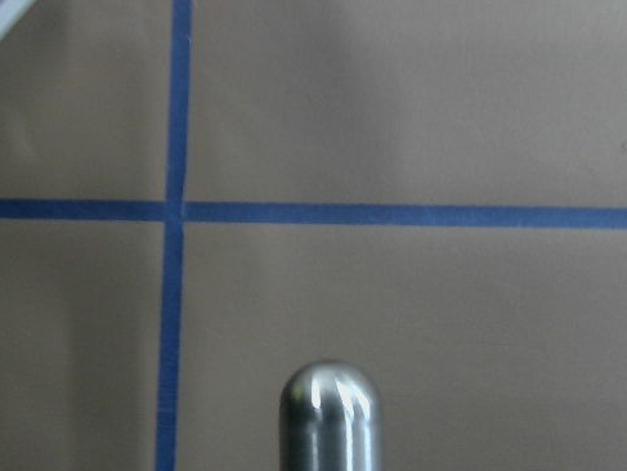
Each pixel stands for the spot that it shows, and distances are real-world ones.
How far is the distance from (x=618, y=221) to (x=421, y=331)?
0.101m

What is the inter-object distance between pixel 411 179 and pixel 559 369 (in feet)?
0.356

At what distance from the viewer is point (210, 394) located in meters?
0.276

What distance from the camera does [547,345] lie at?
0.895 feet

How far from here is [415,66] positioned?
28.3 centimetres

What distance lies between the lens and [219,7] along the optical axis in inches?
11.37

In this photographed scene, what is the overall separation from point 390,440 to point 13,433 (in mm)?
178

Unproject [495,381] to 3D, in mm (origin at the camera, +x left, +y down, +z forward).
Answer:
(-82, 66, 272)

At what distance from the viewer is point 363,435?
0.143 meters

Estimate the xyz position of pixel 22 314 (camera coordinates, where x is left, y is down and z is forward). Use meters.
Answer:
(0.140, 0.038, 0.282)

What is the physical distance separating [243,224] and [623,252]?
0.173 meters

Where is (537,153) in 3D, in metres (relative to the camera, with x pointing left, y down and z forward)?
(-0.102, -0.037, 0.279)

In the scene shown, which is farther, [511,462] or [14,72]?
[14,72]

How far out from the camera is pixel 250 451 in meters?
0.274

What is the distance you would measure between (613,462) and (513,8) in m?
0.211

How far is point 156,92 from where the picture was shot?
0.287 m

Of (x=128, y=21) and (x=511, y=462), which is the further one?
(x=128, y=21)

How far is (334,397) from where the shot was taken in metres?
0.134

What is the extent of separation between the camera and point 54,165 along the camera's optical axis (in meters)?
0.286

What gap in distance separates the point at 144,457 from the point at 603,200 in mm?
242
